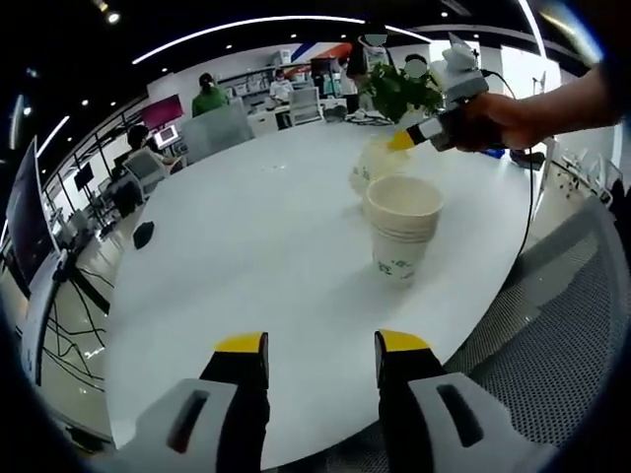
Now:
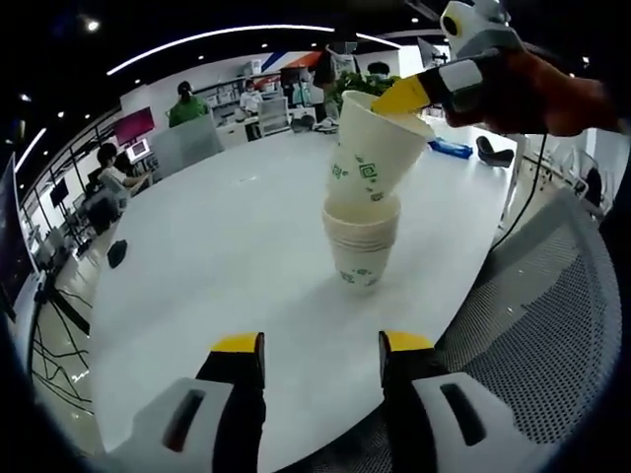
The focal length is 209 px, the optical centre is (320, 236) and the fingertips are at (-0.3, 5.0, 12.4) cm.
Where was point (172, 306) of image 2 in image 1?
[194, 293]
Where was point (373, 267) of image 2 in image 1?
[411, 259]
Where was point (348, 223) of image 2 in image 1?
[393, 212]
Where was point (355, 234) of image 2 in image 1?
[398, 223]
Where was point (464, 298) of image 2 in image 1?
[493, 297]
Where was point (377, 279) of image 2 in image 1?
[414, 272]
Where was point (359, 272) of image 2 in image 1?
[398, 264]
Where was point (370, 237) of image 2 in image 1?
[411, 228]
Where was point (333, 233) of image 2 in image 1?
[379, 220]
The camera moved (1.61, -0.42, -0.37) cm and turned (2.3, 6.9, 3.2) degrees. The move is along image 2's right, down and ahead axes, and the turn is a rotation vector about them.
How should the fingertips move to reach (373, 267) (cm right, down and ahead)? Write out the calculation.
Match in image 1: (411, 259)
Lens distortion: too large to triangulate
Depth by eye ~ 20.7 cm
Right of the camera = (x - centre x) * depth / focal length = (373 - 320) * 20.7 / 209 = 5.2 cm
Down from the camera = (y - centre y) * depth / focal length = (267 - 236) * 20.7 / 209 = 3.1 cm
Offset = (right, down, depth) - fingertips = (5.2, 3.1, 20.7) - (-0.3, 5.0, 12.4) = (5.5, -1.9, 8.3) cm
Between the fingers? no
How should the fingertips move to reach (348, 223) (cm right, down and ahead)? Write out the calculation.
Match in image 1: (393, 212)
Lens distortion: too large to triangulate
Depth by eye ~ 17.5 cm
Right of the camera = (x - centre x) * depth / focal length = (348 - 320) * 17.5 / 209 = 2.3 cm
Down from the camera = (y - centre y) * depth / focal length = (223 - 236) * 17.5 / 209 = -1.1 cm
Offset = (right, down, depth) - fingertips = (2.3, -1.1, 17.5) - (-0.3, 5.0, 12.4) = (2.6, -6.1, 5.1) cm
Between the fingers? no
